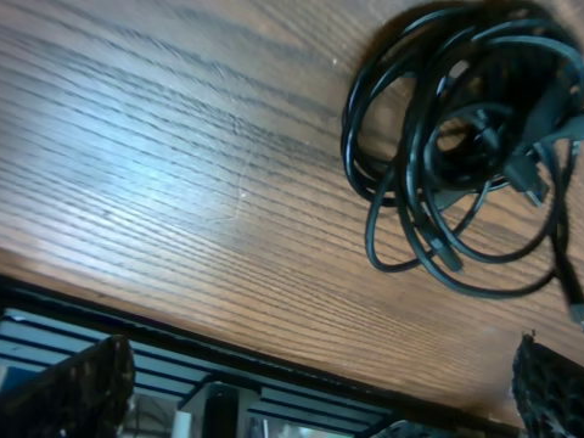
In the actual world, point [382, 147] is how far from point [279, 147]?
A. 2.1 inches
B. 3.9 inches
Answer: A. 2.1 inches
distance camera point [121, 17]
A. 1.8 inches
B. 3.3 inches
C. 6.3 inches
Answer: C. 6.3 inches
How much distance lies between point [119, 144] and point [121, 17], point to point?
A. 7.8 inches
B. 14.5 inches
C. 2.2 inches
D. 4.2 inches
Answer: C. 2.2 inches
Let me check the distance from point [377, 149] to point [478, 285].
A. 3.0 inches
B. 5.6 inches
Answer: B. 5.6 inches
